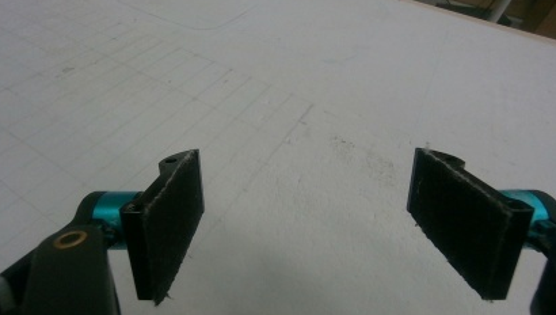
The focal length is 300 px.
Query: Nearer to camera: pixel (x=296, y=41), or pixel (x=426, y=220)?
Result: pixel (x=426, y=220)
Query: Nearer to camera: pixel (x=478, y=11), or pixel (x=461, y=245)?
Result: pixel (x=461, y=245)
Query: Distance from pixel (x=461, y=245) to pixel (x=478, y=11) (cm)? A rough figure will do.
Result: 231 cm
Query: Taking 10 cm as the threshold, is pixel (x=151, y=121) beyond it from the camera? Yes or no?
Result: yes
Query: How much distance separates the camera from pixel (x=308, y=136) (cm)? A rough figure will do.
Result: 21 cm
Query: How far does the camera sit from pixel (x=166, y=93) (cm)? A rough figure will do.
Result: 22 cm
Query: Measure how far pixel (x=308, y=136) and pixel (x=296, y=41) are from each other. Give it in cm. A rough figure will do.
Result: 13 cm
